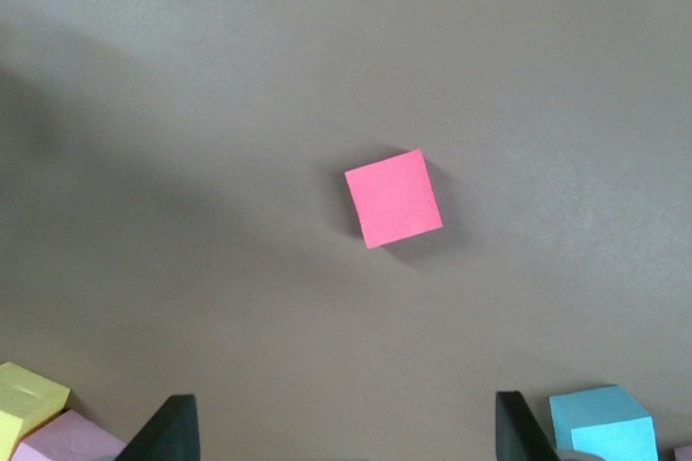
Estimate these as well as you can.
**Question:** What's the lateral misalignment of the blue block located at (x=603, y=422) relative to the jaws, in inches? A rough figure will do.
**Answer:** 7 inches right.

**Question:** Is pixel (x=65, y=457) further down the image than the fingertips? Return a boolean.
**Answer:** True.

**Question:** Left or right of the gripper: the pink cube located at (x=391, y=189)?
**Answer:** Right.

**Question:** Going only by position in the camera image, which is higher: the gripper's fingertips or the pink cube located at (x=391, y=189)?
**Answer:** In the camera image, the pink cube located at (x=391, y=189) appears higher than the gripper's fingertips.

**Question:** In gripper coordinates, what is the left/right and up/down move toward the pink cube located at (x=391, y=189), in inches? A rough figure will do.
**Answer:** 1 inch right, then 2 inches up.

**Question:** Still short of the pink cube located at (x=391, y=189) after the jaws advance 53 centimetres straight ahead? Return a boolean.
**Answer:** False

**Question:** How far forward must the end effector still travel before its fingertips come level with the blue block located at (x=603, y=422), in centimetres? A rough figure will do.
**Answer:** 20 centimetres.

